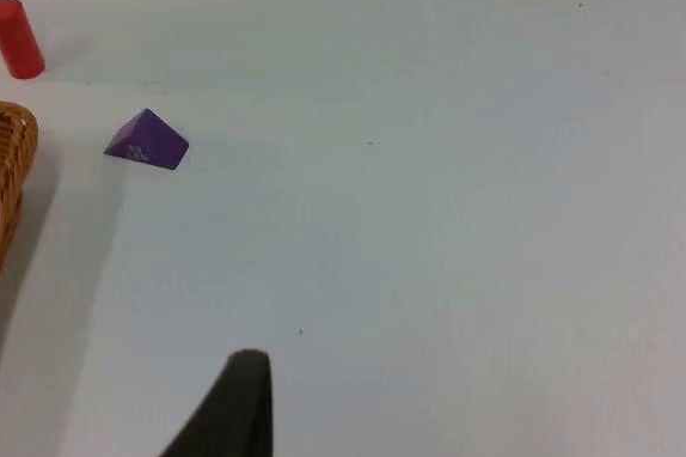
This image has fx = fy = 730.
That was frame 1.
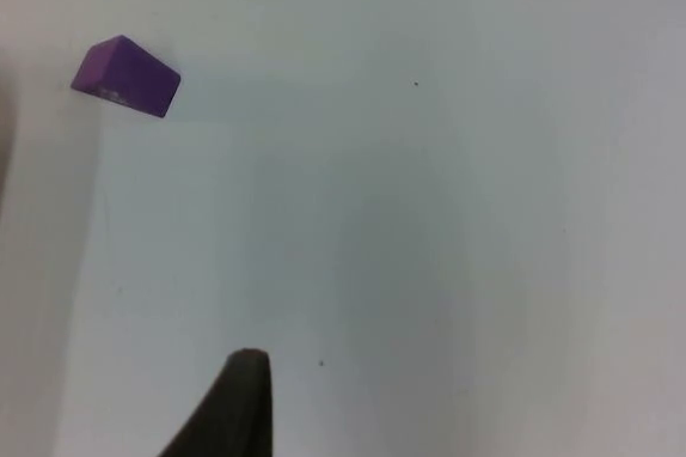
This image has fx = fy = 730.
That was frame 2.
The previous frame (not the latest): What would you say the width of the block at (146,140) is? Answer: I'd say 3.5 centimeters.
